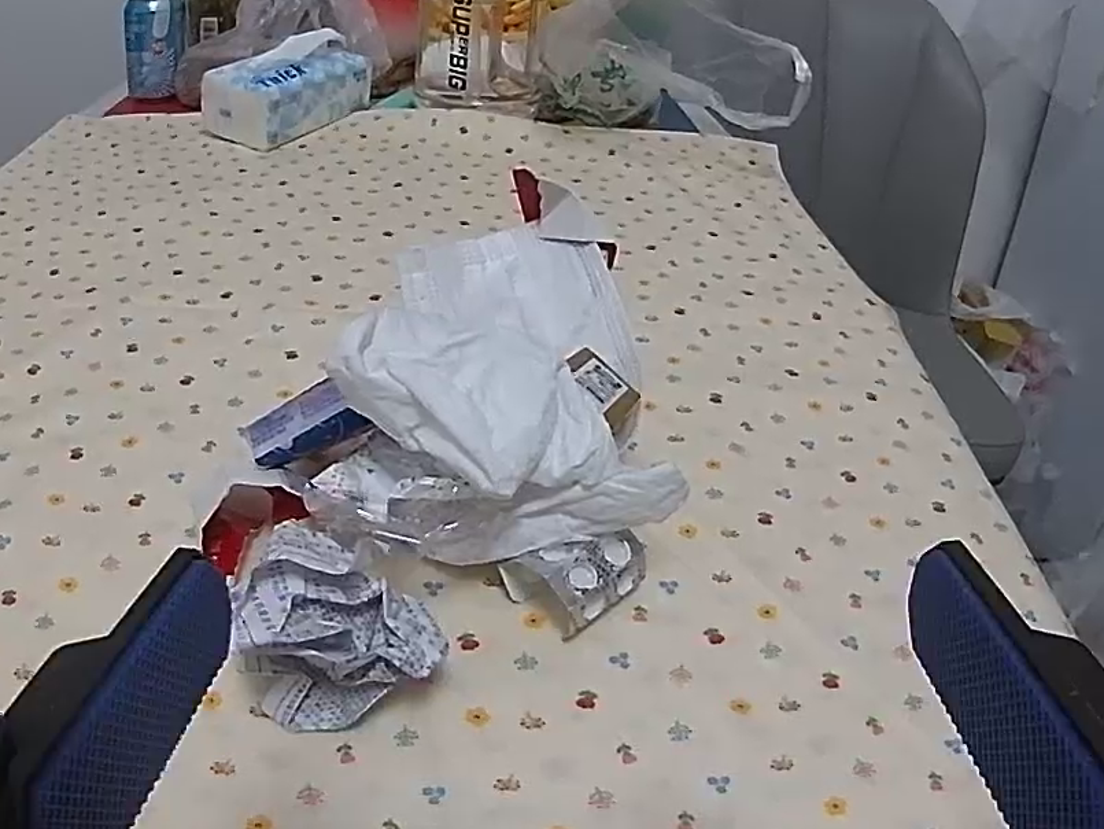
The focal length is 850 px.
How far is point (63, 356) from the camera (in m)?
0.39
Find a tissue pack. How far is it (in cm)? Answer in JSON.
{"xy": [285, 104], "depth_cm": 66.9}
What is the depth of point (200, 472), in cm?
33.9
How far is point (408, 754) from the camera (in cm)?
23.9
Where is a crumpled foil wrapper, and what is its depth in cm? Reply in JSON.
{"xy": [333, 647], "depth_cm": 22.4}
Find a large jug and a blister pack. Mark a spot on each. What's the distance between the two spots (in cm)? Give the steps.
Large jug: at (484, 15), depth ~ 70.7 cm
Blister pack: at (587, 578), depth ~ 28.6 cm
Gap in the image plane ~ 36.4 cm
Depth gap = 70.7 - 28.6 = 42.1 cm
Total distance = sqrt(gap in the image plane**2 + depth gap**2) = sqrt(36.4**2 + 42.1**2) = 55.7 cm
